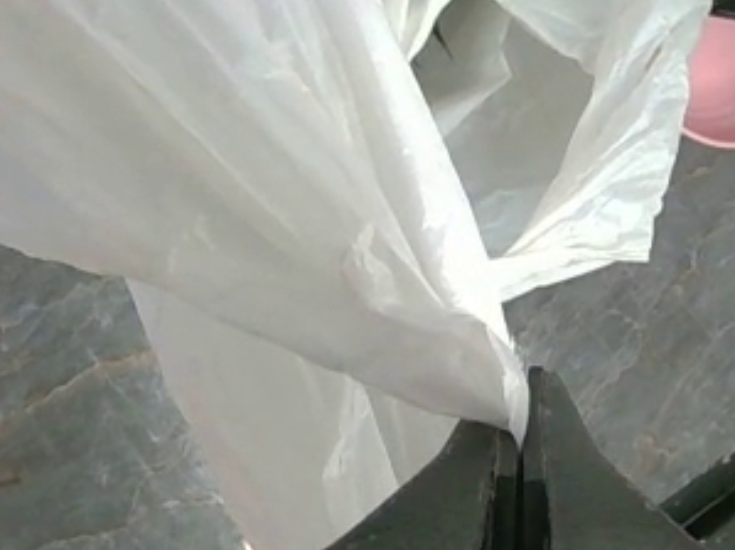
The surface at <180, 217> lies at roughly 14.2 centimetres from the camera.
From the surface at <97, 352> to the surface at <662, 259> it is 28.7 centimetres.
The distance between the lens and the surface at <330, 455> is 16.8 centimetres.
The surface at <470, 428> sits 11.9 centimetres from the camera.
The z-distance from the camera to the surface at <207, 290> is 14.4 centimetres.
